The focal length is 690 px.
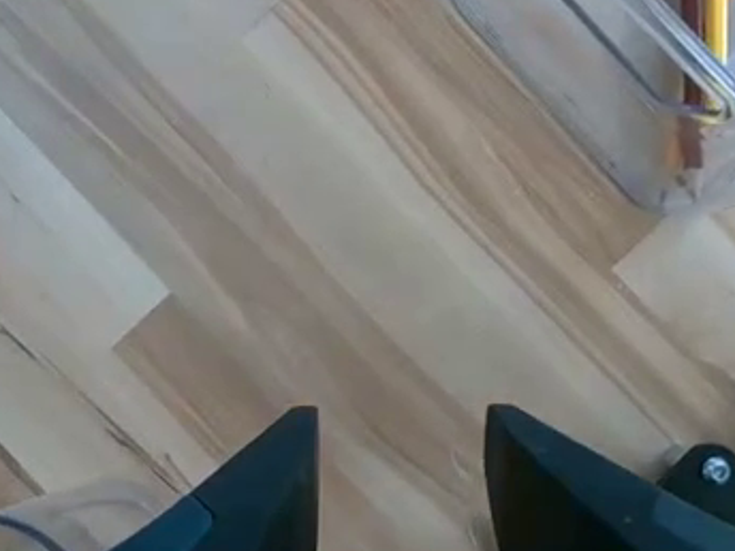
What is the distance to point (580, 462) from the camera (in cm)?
8.4

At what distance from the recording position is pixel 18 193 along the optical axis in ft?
0.89

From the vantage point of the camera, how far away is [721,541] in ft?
0.21

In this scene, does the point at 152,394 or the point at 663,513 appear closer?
the point at 663,513

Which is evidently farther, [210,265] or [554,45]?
[554,45]

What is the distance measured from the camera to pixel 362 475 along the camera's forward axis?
0.882ft

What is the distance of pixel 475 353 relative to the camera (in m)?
0.28

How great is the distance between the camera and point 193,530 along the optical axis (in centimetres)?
6.4

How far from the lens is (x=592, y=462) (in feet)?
0.28

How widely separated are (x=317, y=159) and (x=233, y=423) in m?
0.11

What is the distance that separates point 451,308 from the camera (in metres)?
0.28

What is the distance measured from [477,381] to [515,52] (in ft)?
0.45

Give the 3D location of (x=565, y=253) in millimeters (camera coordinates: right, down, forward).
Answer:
(80, -9, 285)

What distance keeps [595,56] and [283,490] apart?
0.885 feet

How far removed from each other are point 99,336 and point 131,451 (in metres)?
0.05

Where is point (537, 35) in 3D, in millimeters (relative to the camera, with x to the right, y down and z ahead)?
(70, -99, 295)

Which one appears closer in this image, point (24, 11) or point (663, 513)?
point (663, 513)

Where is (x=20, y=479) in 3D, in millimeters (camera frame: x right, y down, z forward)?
(-135, 79, 259)

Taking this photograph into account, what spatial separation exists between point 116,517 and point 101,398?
0.153ft

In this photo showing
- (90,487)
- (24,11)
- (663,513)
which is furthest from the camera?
(24,11)

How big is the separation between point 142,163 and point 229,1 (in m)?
0.08

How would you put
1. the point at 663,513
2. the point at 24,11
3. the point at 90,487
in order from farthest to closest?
the point at 24,11 > the point at 90,487 > the point at 663,513

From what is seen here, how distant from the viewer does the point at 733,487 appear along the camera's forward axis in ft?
0.82
